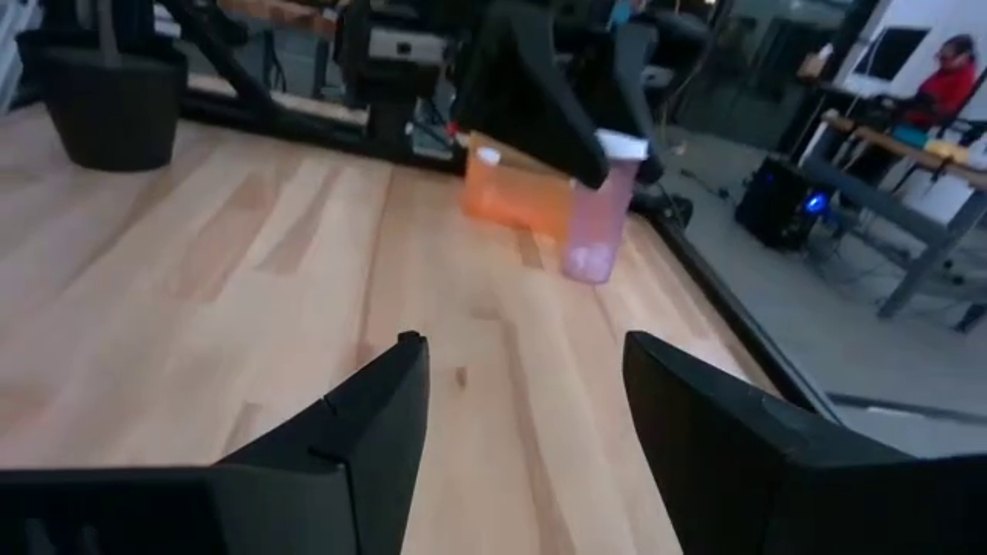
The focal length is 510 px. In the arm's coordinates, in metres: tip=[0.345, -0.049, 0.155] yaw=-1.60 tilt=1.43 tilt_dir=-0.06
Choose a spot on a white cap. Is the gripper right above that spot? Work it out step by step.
White cap: at (625, 147)
Where the gripper would land: below the picture
Offset right in the picture ≈ 0.036 m
Offset up in the picture ≈ 0.110 m
Picture right, in the arm's axes = (cos(yaw), sin(yaw)) = (cos(-1.60), sin(-1.60)) = (-0.029, -1.000)
Picture up, in the arm's axes = (-sin(yaw), cos(yaw)) = (1.000, -0.029)
Move = offset right × picture right + offset up × picture up = 0.036 × (-0.029, -1.000) + 0.110 × (1.000, -0.029) = (0.109, -0.039) m
New position = tip + move = (0.345, -0.049) + (0.109, -0.039) = (0.454, -0.088) m
Distance to move = √(0.109² + (-0.039)²) = 0.116 m
Lined up (within 0.02 m)? 0.116 ≥ 0.02, so no
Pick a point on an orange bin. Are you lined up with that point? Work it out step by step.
Orange bin: at (515, 193)
Where the gripper would land: below the picture
Offset right in the picture ≈ 0.043 m
Offset up in the picture ≈ 0.423 m
Picture right, in the arm's axes = (cos(yaw), sin(yaw)) = (cos(-1.60), sin(-1.60)) = (-0.029, -1.000)
Picture up, in the arm's axes = (-sin(yaw), cos(yaw)) = (1.000, -0.029)
Move = offset right × picture right + offset up × picture up = 0.043 × (-0.029, -1.000) + 0.423 × (1.000, -0.029) = (0.422, -0.055) m
New position = tip + move = (0.345, -0.049) + (0.422, -0.055) = (0.767, -0.104) m
Distance to move = √(0.422² + (-0.055)²) = 0.426 m
Lined up (within 0.02 m)? 0.426 ≥ 0.02, so no
